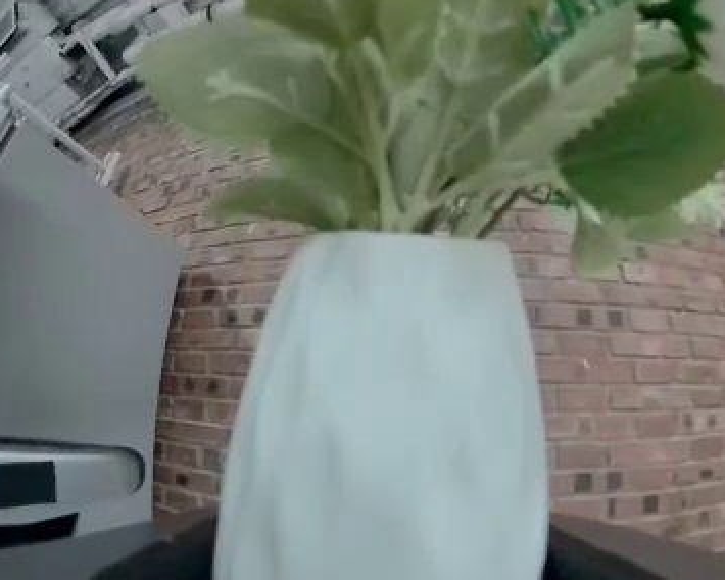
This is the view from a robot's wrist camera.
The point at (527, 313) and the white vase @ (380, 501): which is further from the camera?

the point at (527, 313)

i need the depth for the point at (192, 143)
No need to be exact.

approximately 1044 mm

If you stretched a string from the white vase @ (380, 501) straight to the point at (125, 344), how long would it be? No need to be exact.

approximately 717 mm

